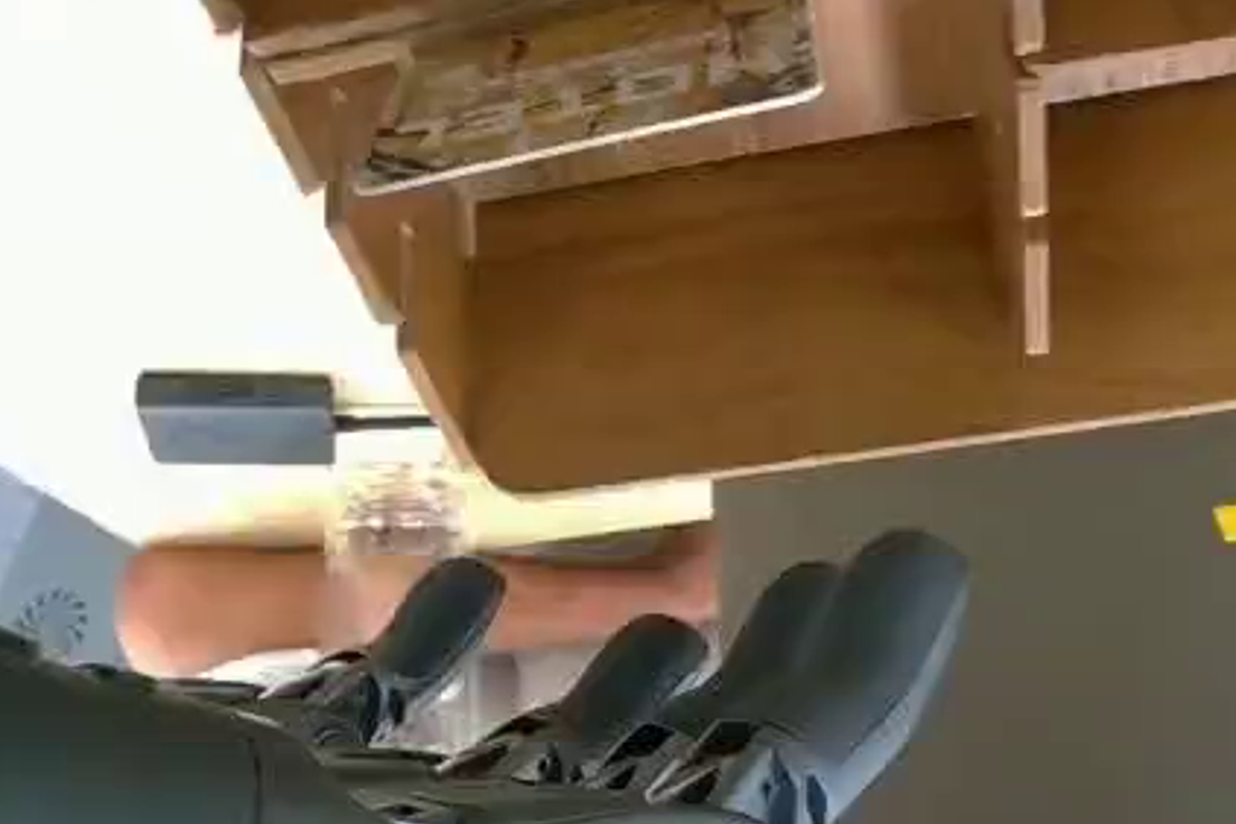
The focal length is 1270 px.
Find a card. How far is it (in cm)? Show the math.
Pixel: (571, 83)
Edge pixels: (384, 124), (809, 32)
Apparent size = √((809 − 384)² + (124 − 32)²) = 435 px
Real size ≈ 5.3 cm
Depth = focal length × real size ÷ apparent size = 1270 × 5.3 ÷ 435 = 15.5 cm
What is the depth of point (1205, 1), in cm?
17.1
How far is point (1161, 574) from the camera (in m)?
0.351
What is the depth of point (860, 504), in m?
0.385
